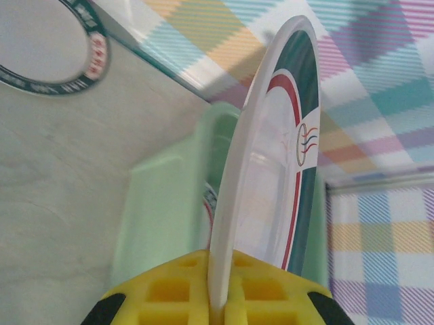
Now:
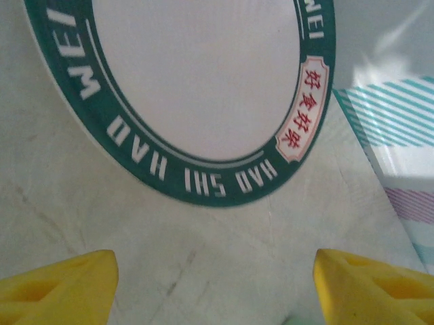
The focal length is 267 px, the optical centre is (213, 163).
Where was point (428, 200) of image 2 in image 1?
[228, 95]
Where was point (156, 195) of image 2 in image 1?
[26, 99]
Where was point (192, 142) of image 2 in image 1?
[37, 77]
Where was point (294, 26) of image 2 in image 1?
[77, 22]
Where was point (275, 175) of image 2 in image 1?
[86, 85]
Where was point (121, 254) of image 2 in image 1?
[18, 121]
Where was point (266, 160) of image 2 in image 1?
[80, 80]
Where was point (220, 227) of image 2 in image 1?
[68, 113]
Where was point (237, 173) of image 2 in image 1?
[64, 86]
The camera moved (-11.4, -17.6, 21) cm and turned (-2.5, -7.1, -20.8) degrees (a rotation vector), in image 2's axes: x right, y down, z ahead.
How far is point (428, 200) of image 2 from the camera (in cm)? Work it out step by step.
Match in image 1: (228, 95)
Lens distortion: small
Without the rotation = (228, 95) rotated by (2.5, 7.1, 20.8) degrees = (288, 97)
Parallax in x = 288 - 428 = -140 px
Pixels from centre = 288 - 213 = 75 px
Depth = (focal length * move right - pixels from centre * move ahead) / parallax = (267 * (-11.4) - 75 * 21) / (-140) = (-3043.8 - 1575) / (-140) = -4618.8 / (-140) = 33.0 cm
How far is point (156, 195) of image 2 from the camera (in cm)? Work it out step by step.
Match in image 1: (26, 99)
Lens distortion: small
Without the rotation = (26, 99) rotated by (2.5, 7.1, 20.8) degrees = (103, 38)
Parallax in y = 38 - 195 = -157 px
Pixels from centre = 38 - 163 = -125 px
Depth = (focal length * move down - pixels from centre * move ahead) / parallax = (267 * (-17.6) - (-125) * 21) / (-157) = (-4699.2 - (-2625)) / (-157) = -2074.2 / (-157) = 13.2 cm
